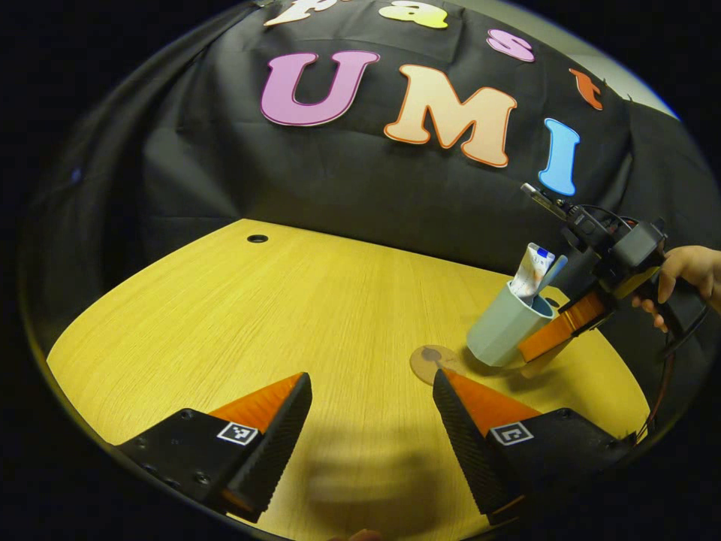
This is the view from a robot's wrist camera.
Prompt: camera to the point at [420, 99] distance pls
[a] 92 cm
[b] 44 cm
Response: b

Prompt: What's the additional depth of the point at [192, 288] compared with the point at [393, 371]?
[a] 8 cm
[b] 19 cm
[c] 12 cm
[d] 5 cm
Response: d

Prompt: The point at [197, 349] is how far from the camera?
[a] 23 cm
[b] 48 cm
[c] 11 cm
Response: a

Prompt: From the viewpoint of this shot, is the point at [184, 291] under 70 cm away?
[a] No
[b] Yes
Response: b

